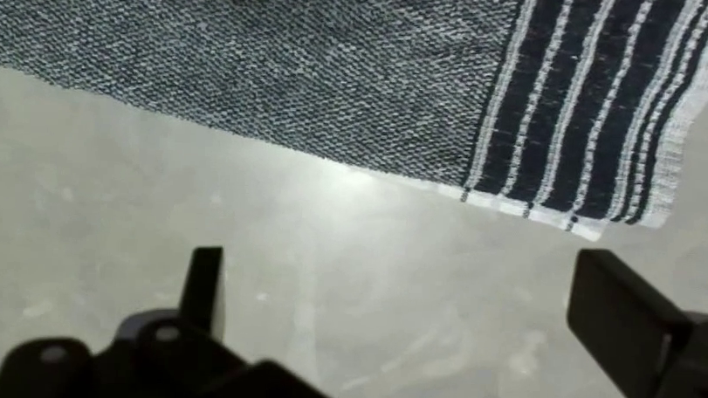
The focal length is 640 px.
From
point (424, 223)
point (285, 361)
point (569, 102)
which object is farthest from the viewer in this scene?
point (285, 361)

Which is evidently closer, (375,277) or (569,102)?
(569,102)

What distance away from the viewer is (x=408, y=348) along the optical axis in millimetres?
435

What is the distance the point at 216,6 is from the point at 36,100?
127 mm

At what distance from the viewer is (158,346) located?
4.25 inches

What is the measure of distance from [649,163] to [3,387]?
1.172 ft

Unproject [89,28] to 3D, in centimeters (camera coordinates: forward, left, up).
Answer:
(33.0, 14.2, 9.2)

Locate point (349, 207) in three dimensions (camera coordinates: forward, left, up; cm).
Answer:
(39.5, 0.3, -0.5)

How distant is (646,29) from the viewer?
35.4 centimetres

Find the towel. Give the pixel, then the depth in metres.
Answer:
(194,12), 0.333 metres

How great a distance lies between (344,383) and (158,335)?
0.349 m

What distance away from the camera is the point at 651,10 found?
351 millimetres

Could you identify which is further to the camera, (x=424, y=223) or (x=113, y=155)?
(x=424, y=223)

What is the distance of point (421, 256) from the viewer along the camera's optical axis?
1.345ft

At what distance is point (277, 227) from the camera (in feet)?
1.305

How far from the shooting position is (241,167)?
38.3 cm

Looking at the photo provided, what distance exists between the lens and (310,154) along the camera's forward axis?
38.2 centimetres
